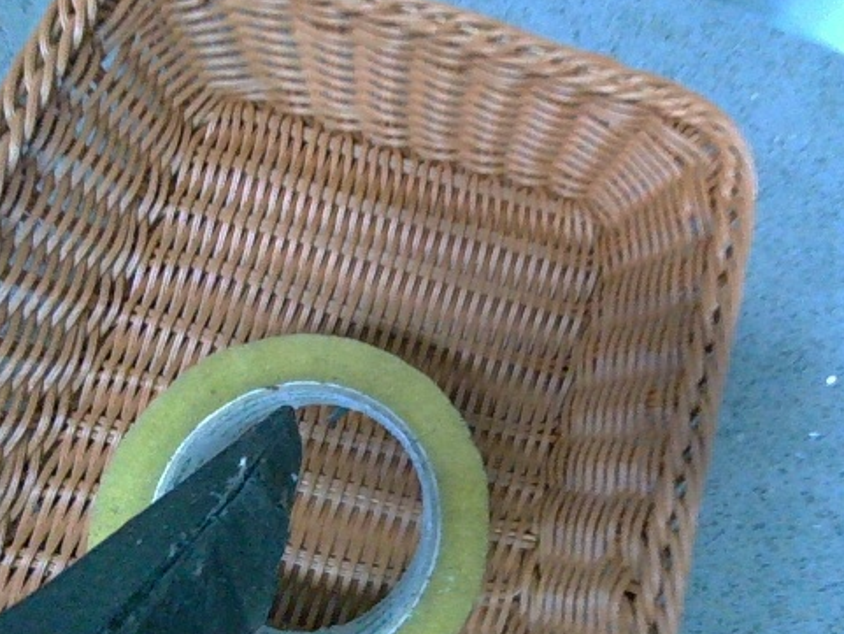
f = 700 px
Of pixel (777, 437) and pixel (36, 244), pixel (777, 437) is lower.
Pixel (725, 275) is 0.07 metres above the countertop.
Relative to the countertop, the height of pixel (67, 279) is 0.03 metres.
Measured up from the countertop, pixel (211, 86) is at 0.02 metres.
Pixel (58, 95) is 0.06 metres above the countertop.
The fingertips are 0.18 metres off the countertop.
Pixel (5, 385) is 0.03 metres above the countertop.
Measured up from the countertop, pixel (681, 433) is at 0.07 metres.
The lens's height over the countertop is 0.28 metres.
